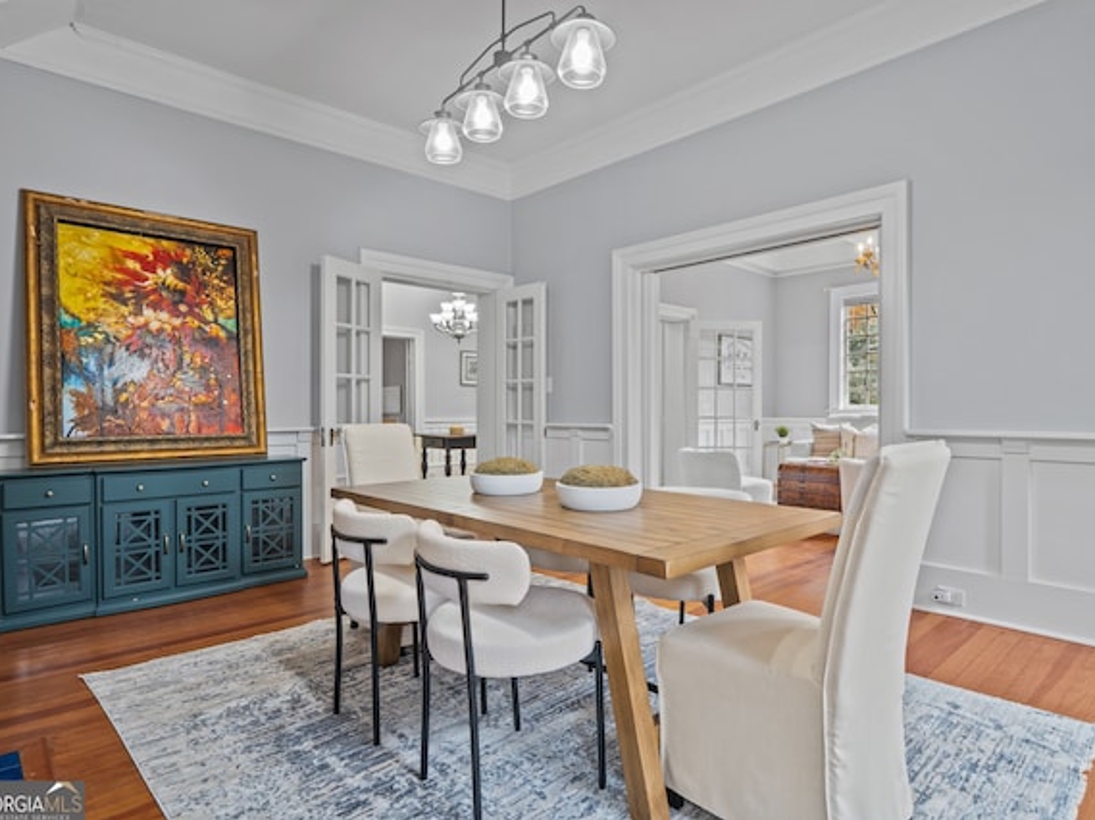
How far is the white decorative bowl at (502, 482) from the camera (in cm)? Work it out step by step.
Edge pixels: (471, 486), (542, 483)
Physical size ~ 27.1 cm
Size in the image = sqrt((542 - 471)**2 + (486 - 483)**2) = 71 px
Focal length ~ 650 px
Distance from the camera = focal length * physical size / size in the image = 650 * 27.1 / 71 = 248.1 cm
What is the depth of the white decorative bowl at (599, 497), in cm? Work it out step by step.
Edge pixels: (557, 497), (641, 497)
Physical size ~ 27.2 cm
Size in the image = 641 - 557 = 84 px
Distance from the camera = focal length * physical size / size in the image = 650 * 27.2 / 84 = 210.5 cm
